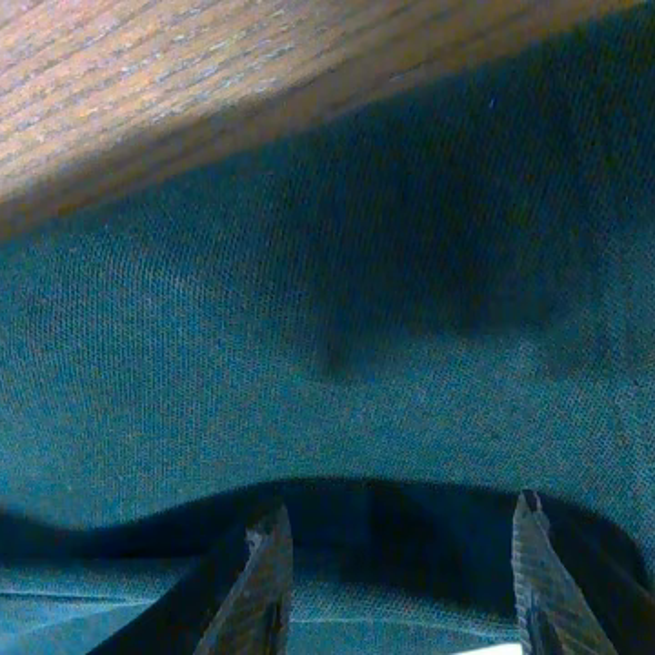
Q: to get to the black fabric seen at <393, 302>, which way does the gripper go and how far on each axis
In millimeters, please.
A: left by 1 millimetre, up by 25 millimetres, forward by 40 millimetres
